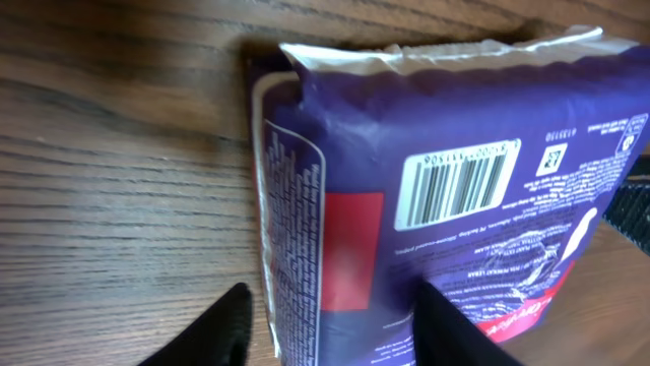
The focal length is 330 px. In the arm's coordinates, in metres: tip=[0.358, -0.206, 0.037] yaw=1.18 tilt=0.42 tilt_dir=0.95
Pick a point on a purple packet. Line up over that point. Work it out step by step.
Purple packet: at (448, 153)
Spot straight below the gripper: (323, 300)
Gap right in the image: about 0.029 m
Gap up in the image: about 0.044 m
Image right, in the arm's axes = (cos(yaw), sin(yaw)) = (cos(1.18), sin(1.18)) = (0.381, 0.925)
Image up, in the arm's axes = (-sin(yaw), cos(yaw)) = (-0.925, 0.381)
Move = gap right * image right + gap up * image up = 0.029 * (0.381, 0.925) + 0.044 * (-0.925, 0.381) = (-0.030, 0.044) m
New position = tip + move = (0.358, -0.206) + (-0.030, 0.044) = (0.328, -0.162) m
Length of the move = sqrt((-0.030)^2 + 0.044^2) = 0.053 m
Already lined up (within 0.02 m)? 0.053 >= 0.02, so no
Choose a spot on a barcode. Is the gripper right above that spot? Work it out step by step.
Barcode: at (454, 179)
Spot straight below the gripper: (323, 300)
Gap right in the image: about 0.032 m
Gap up in the image: about 0.037 m
Image right, in the arm's axes = (cos(yaw), sin(yaw)) = (cos(1.18), sin(1.18)) = (0.381, 0.925)
Image up, in the arm's axes = (-sin(yaw), cos(yaw)) = (-0.925, 0.381)
Move = gap right * image right + gap up * image up = 0.032 * (0.381, 0.925) + 0.037 * (-0.925, 0.381) = (-0.022, 0.044) m
New position = tip + move = (0.358, -0.206) + (-0.022, 0.044) = (0.336, -0.162) m
Length of the move = sqrt((-0.022)^2 + 0.044^2) = 0.049 m
Lined up (within 0.02 m)? 0.049 >= 0.02, so no
